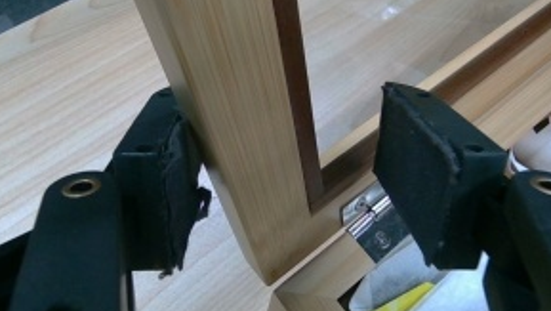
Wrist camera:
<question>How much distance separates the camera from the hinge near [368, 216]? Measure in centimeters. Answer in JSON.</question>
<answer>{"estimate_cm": 12.5}</answer>
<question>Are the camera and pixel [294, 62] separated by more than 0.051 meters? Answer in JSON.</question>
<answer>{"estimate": true}</answer>
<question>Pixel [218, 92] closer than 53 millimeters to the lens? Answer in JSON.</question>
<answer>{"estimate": false}</answer>
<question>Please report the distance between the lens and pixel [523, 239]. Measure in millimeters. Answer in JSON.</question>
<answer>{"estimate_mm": 67}</answer>
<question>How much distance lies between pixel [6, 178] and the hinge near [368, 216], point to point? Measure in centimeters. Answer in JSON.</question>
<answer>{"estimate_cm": 17.9}</answer>
